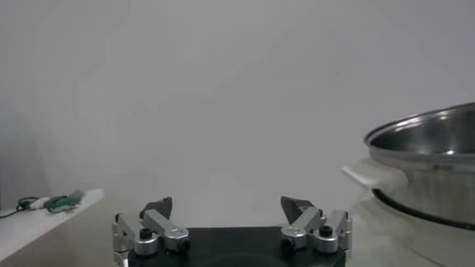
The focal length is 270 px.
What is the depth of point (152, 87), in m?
0.680
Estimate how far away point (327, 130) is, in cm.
62.4
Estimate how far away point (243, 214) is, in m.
0.683
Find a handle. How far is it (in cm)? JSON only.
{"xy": [372, 174], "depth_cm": 31.9}
